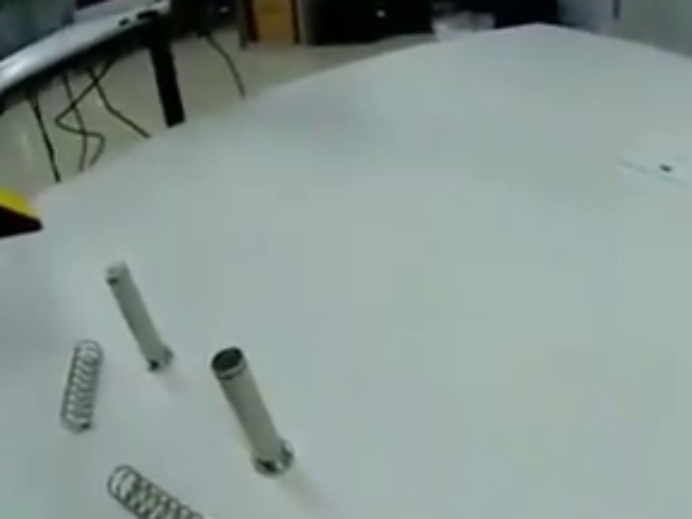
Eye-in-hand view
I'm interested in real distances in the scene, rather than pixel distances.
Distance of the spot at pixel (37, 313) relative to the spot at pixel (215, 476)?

It's about 21.4 centimeters.

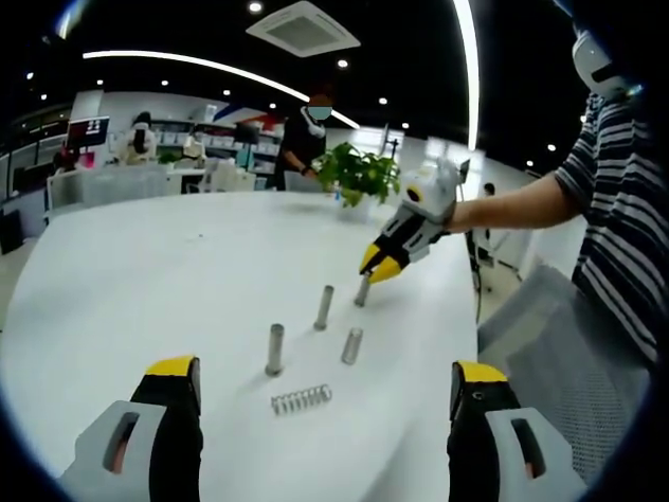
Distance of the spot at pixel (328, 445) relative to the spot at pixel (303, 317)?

It's about 17.5 centimeters.

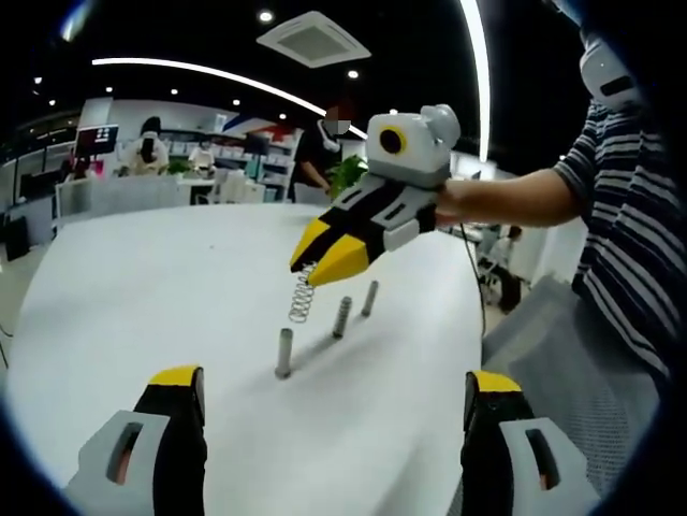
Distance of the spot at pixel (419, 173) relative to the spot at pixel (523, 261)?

It's about 494.9 centimeters.

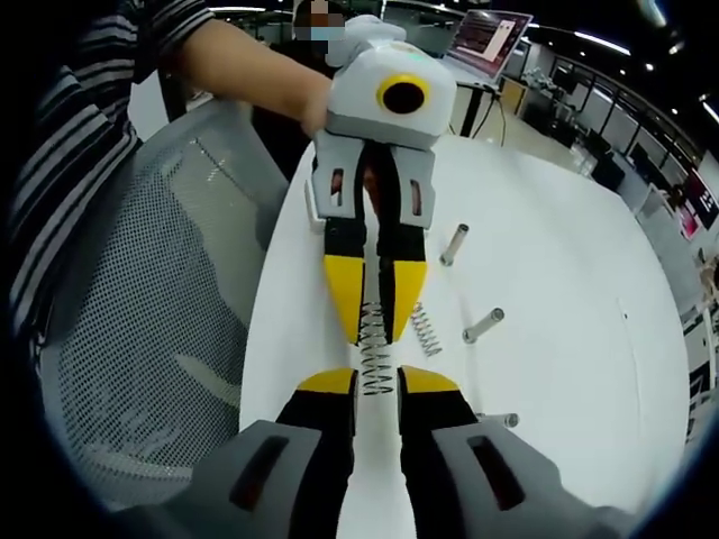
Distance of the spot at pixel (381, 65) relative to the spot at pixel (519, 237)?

It's about 31.9 centimeters.

